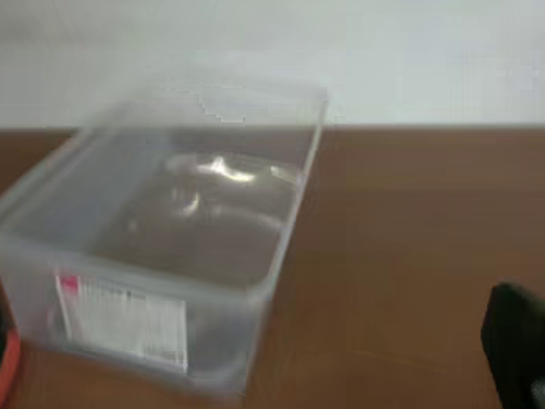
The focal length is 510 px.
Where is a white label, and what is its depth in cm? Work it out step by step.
Location: (129, 322)
Edges: (61, 307), (185, 337)
Apparent size = sqrt((185 - 61)**2 + (337 - 307)**2) = 128 px
Actual size ~ 7.9 cm
Depth = focal length * actual size / apparent size = 510 * 7.9 / 128 = 31.5 cm
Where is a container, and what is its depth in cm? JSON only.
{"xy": [137, 234], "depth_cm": 45.6}
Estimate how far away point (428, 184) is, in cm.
56.1
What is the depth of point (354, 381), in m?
0.33
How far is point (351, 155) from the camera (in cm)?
61.0
